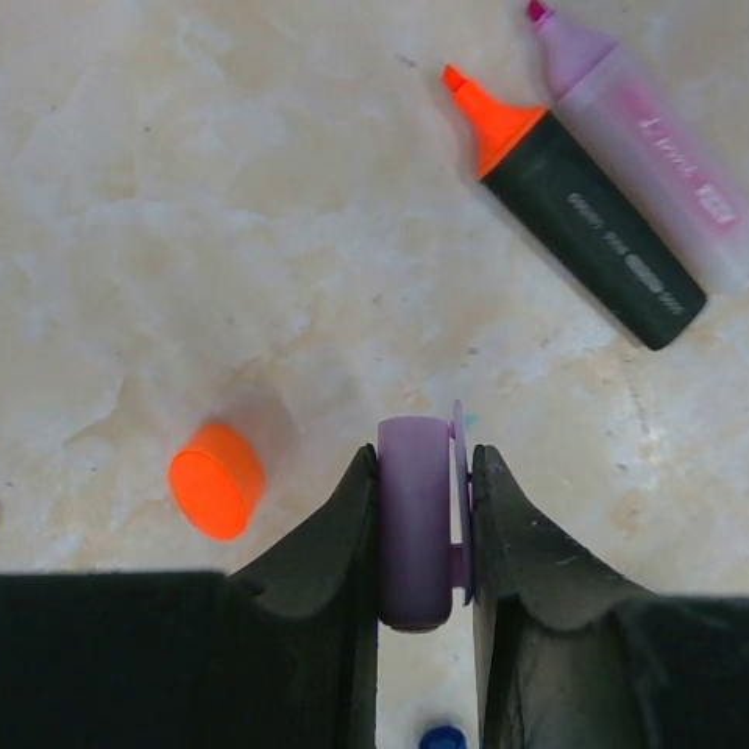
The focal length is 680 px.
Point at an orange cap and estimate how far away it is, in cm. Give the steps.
Position in the image: (217, 479)
Opposite edges: (184, 447), (251, 513)
Size in the image = √((251 - 184)² + (513 - 447)²) = 94 px
Real size ≈ 2.3 cm
Depth = focal length · real size / size in the image = 680 · 2.3 / 94 = 16.6 cm
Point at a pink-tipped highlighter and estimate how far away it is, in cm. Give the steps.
Position in the image: (618, 113)
Opposite edges: (608, 170), (678, 110)
Size in the image = √((678 - 608)² + (170 - 110)²) = 92 px
Real size ≈ 2.5 cm
Depth = focal length · real size / size in the image = 680 · 2.5 / 92 = 18.5 cm
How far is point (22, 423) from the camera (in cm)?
18.8
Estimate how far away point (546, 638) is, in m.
0.061
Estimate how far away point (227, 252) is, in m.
0.190
